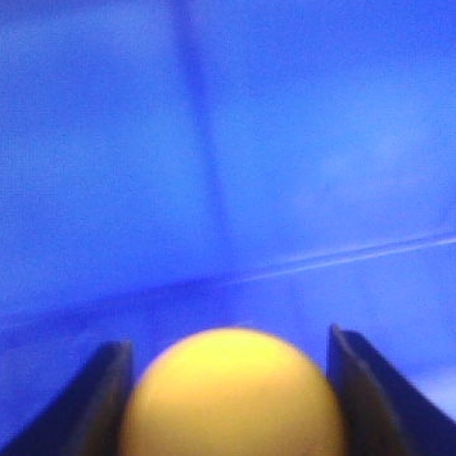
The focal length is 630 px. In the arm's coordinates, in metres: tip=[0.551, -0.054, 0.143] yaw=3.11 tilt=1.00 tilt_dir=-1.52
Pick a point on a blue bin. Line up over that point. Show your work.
Blue bin: at (224, 112)
Spot straight below the gripper: (230, 384)
Gap right in the picture ≈ 0.005 m
Gap up in the picture ≈ 0.042 m
Picture right, in the arm's axes = (cos(yaw), sin(yaw)) = (cos(3.11), sin(3.11)) = (-1.000, 0.032)
Picture up, in the arm's axes = (-sin(yaw), cos(yaw)) = (-0.032, -1.000)
Move = gap right * picture right + gap up * picture up = 0.005 * (-1.000, 0.032) + 0.042 * (-0.032, -1.000) = (-0.006, -0.042) m
Target = tip + move = (0.551, -0.054) + (-0.006, -0.042) = (0.545, -0.096) m
Distance to move = sqrt((-0.006)^2 + (-0.042)^2) = 0.042 m
Lined up before moving (within 0.02 m)? 0.042 >= 0.02, so no
